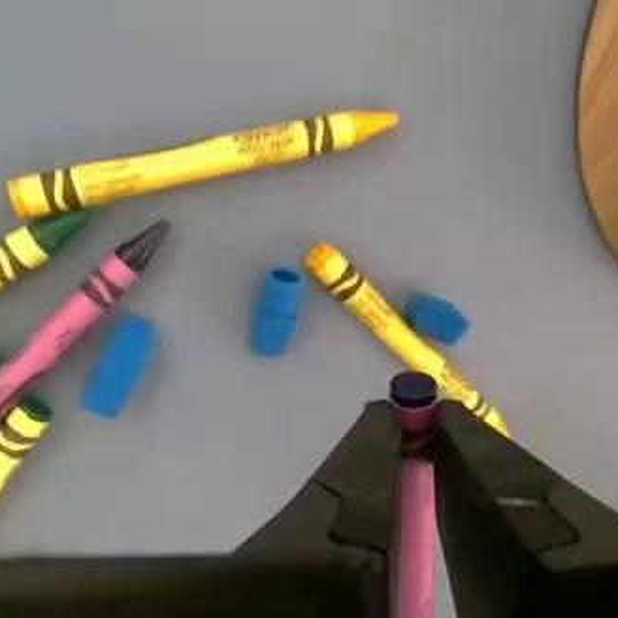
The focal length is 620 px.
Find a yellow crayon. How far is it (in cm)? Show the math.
Location: (78, 187)
Opposite edges: (10, 200), (397, 121)
Size in the image = sqrt((397 - 10)^2 + (200 - 121)^2) = 395 px
True size ≈ 9.1 cm
Depth = focal length * true size / size in the image = 620 * 9.1 / 395 = 14.3 cm
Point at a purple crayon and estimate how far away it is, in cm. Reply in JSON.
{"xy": [413, 387], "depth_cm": 10.5}
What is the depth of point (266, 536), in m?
0.06
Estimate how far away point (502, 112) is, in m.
0.17
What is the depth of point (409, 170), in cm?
16.6
